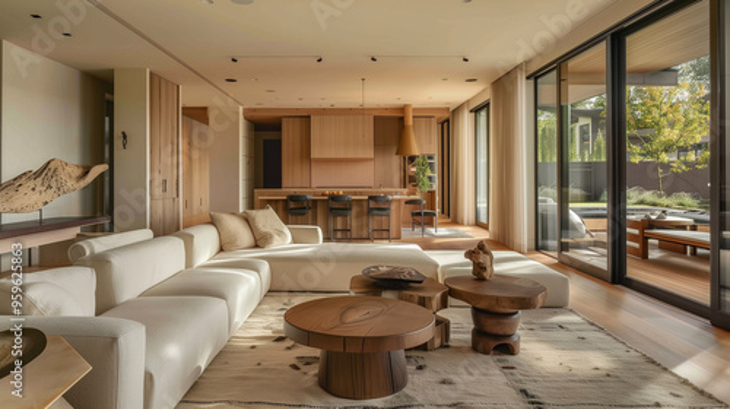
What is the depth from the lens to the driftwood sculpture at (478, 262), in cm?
293.8
